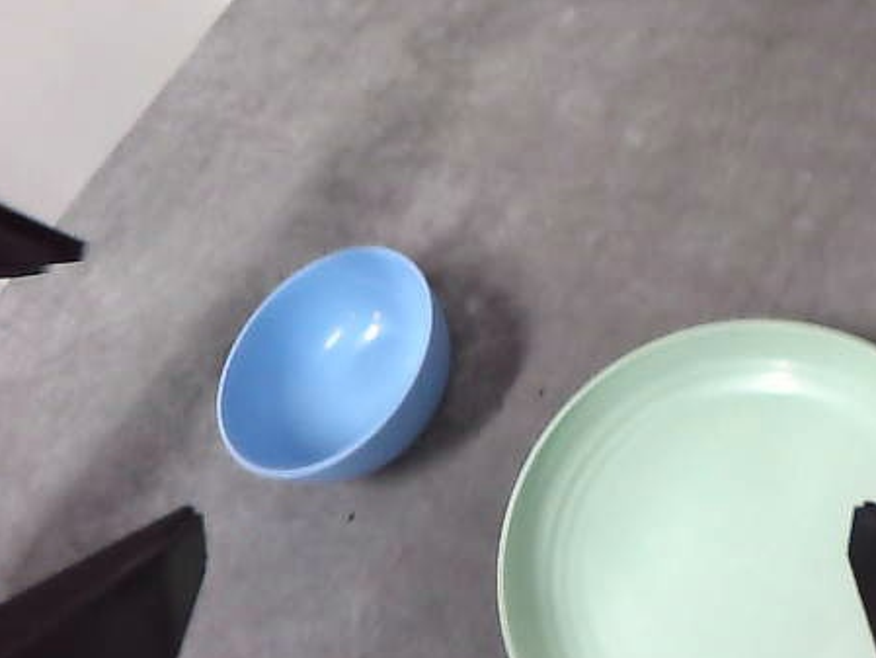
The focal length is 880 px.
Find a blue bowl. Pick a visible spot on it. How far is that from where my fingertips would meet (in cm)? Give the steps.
Where the fingertips would meet: at (533, 532), depth ≈ 12.3 cm
Blue bowl: at (336, 371), depth ≈ 51.9 cm
Ahead = object depth - fingertip depth = 51.9 - 12.3 = 39.6 cm
Right of the fingertips ≈ -11.3 cm
Down from the fingertips ≈ 0.0 cm
Total distance = √(ahead² + right² + down²) = √(39.6² + (-11.3)² + 0.0²) = 41.2 cm
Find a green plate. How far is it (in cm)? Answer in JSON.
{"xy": [687, 635], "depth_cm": 35.4}
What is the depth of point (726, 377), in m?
0.396
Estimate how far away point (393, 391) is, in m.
0.497
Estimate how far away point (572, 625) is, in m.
0.374
